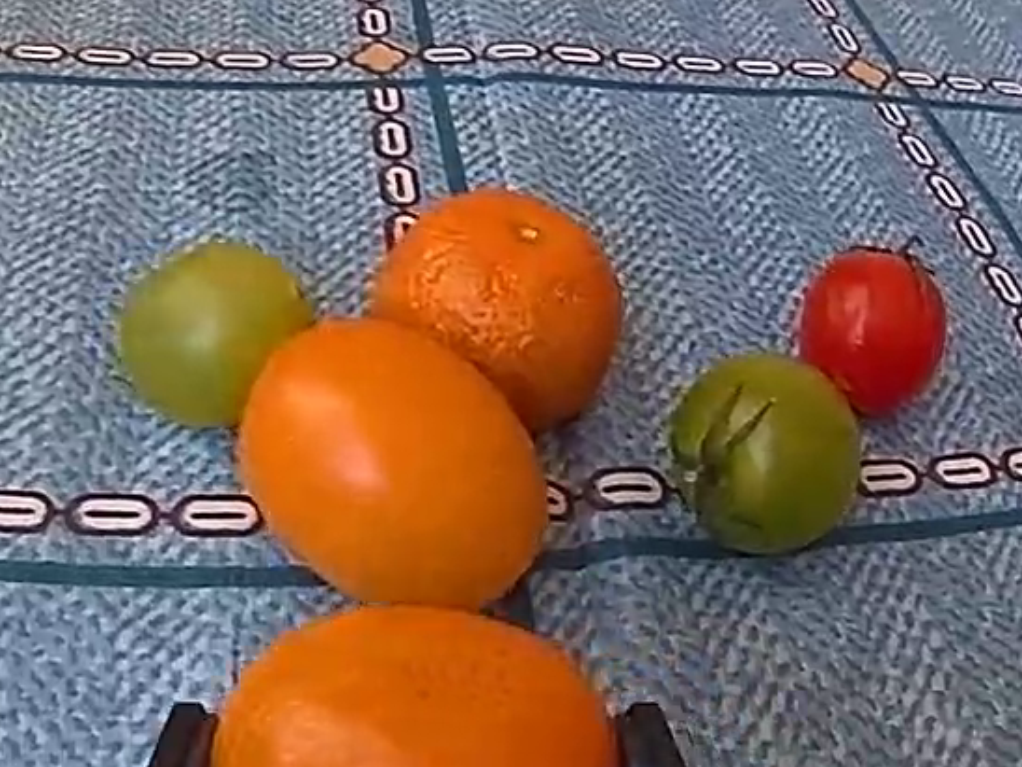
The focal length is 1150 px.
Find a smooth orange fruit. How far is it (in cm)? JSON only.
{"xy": [390, 461], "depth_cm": 14.4}
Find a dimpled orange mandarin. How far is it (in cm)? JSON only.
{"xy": [498, 303], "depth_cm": 16.5}
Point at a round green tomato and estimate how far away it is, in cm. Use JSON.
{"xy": [211, 327], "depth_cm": 16.2}
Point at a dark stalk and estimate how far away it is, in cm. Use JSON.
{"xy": [724, 446], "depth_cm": 15.9}
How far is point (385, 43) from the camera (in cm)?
26.2
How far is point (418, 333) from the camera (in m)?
0.169
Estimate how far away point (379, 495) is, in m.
0.143
